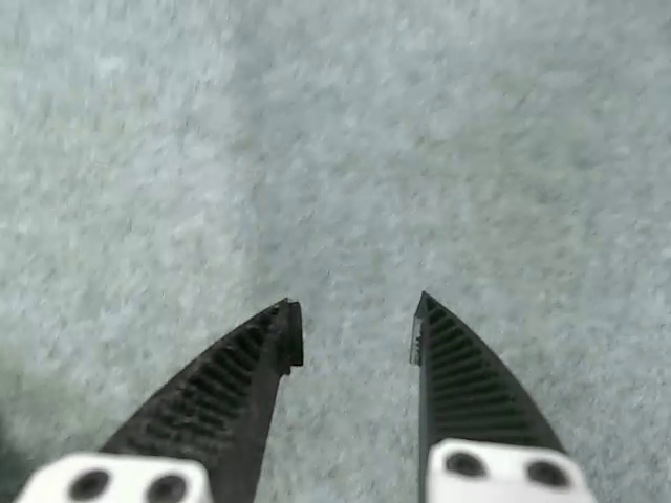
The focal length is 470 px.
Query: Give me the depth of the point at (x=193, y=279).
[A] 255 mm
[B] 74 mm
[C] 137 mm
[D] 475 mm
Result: A
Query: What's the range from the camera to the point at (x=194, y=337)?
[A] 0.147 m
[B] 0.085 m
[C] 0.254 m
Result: C
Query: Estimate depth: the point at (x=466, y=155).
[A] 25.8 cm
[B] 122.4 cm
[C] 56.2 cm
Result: A
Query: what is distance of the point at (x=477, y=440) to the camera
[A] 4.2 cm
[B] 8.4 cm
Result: B
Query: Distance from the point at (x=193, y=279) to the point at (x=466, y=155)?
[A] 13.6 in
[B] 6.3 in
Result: B
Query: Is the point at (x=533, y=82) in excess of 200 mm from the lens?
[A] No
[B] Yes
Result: B
